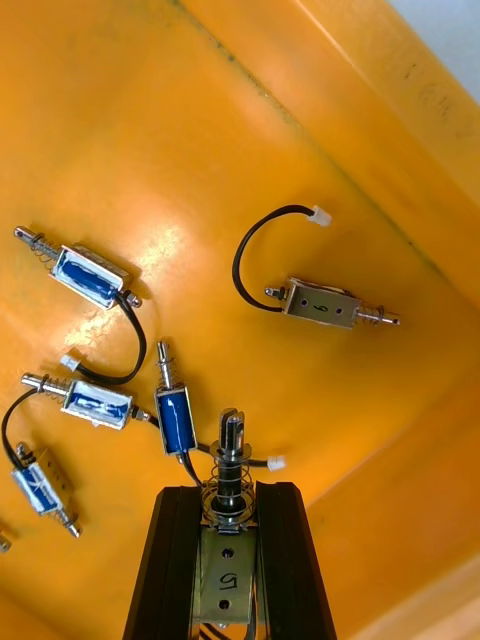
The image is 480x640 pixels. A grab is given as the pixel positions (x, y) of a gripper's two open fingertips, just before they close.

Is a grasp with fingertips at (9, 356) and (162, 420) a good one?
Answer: No

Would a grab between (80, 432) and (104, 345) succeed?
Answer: Yes

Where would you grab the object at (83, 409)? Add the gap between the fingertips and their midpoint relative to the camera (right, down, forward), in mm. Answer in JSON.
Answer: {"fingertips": [[80, 422], [104, 356]], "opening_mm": 39, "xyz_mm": [-67, 39, 190]}

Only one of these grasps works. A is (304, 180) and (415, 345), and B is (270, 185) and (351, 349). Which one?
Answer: B

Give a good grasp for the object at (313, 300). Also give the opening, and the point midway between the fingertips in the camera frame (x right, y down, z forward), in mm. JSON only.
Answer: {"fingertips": [[232, 193], [346, 357]], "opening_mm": 88, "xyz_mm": [26, -13, 169]}

